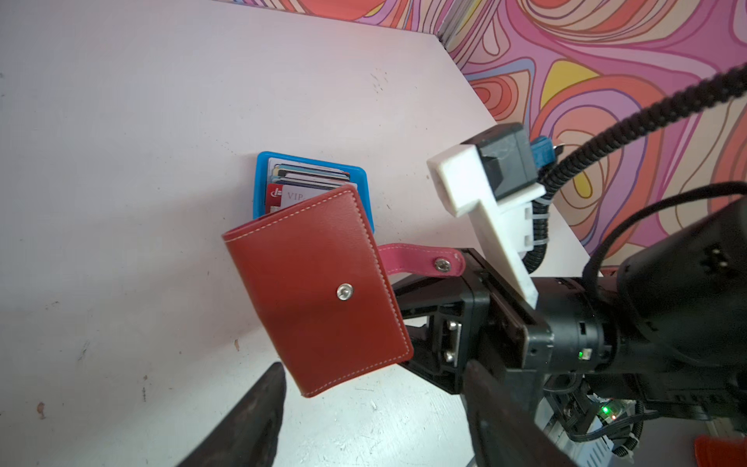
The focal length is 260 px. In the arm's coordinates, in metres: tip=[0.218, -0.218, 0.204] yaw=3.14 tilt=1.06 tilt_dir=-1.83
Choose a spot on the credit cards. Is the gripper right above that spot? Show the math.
Credit cards: at (307, 182)
Going straight down, the gripper lands at: (322, 387)
Offset right in the picture ≈ -0.016 m
Offset up in the picture ≈ 0.195 m
Picture right, in the arm's axes = (cos(yaw), sin(yaw)) = (cos(3.14), sin(3.14)) = (-1.000, 0.002)
Picture up, in the arm's axes = (-sin(yaw), cos(yaw)) = (-0.002, -1.000)
Move = offset right × picture right + offset up × picture up = -0.016 × (-1.000, 0.002) + 0.195 × (-0.002, -1.000) = (0.016, -0.195) m
Goal = tip + move = (0.218, -0.218) + (0.016, -0.195) = (0.234, -0.413) m
Distance to move = √(0.016² + (-0.195)²) = 0.196 m
Lined up (within 0.02 m)? 0.196 ≥ 0.02, so no
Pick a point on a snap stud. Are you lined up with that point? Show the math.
Snap stud: at (344, 291)
Going straight down, the gripper lands at: (322, 387)
Offset right in the picture ≈ -0.002 m
Offset up in the picture ≈ 0.042 m
Picture right, in the arm's axes = (cos(yaw), sin(yaw)) = (cos(3.14), sin(3.14)) = (-1.000, 0.002)
Picture up, in the arm's axes = (-sin(yaw), cos(yaw)) = (-0.002, -1.000)
Move = offset right × picture right + offset up × picture up = -0.002 × (-1.000, 0.002) + 0.042 × (-0.002, -1.000) = (0.002, -0.042) m
Goal = tip + move = (0.218, -0.218) + (0.002, -0.042) = (0.220, -0.260) m
Distance to move = √(0.002² + (-0.042)²) = 0.042 m
Lined up (within 0.02 m)? 0.042 ≥ 0.02, so no
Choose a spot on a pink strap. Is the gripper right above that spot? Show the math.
Pink strap: at (416, 261)
Going straight down, the gripper lands at: (322, 387)
Offset right in the picture ≈ 0.044 m
Offset up in the picture ≈ 0.065 m
Picture right, in the arm's axes = (cos(yaw), sin(yaw)) = (cos(3.14), sin(3.14)) = (-1.000, 0.002)
Picture up, in the arm's axes = (-sin(yaw), cos(yaw)) = (-0.002, -1.000)
Move = offset right × picture right + offset up × picture up = 0.044 × (-1.000, 0.002) + 0.065 × (-0.002, -1.000) = (-0.044, -0.065) m
Goal = tip + move = (0.218, -0.218) + (-0.044, -0.065) = (0.174, -0.283) m
Distance to move = √((-0.044)² + (-0.065)²) = 0.078 m
Lined up (within 0.02 m)? 0.078 ≥ 0.02, so no
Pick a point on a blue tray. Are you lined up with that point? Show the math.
Blue tray: at (261, 182)
Going straight down, the gripper lands at: (322, 387)
Offset right in the picture ≈ -0.064 m
Offset up in the picture ≈ 0.183 m
Picture right, in the arm's axes = (cos(yaw), sin(yaw)) = (cos(3.14), sin(3.14)) = (-1.000, 0.002)
Picture up, in the arm's axes = (-sin(yaw), cos(yaw)) = (-0.002, -1.000)
Move = offset right × picture right + offset up × picture up = -0.064 × (-1.000, 0.002) + 0.183 × (-0.002, -1.000) = (0.064, -0.183) m
Goal = tip + move = (0.218, -0.218) + (0.064, -0.183) = (0.282, -0.401) m
Distance to move = √(0.064² + (-0.183)²) = 0.194 m
Lined up (within 0.02 m)? 0.194 ≥ 0.02, so no
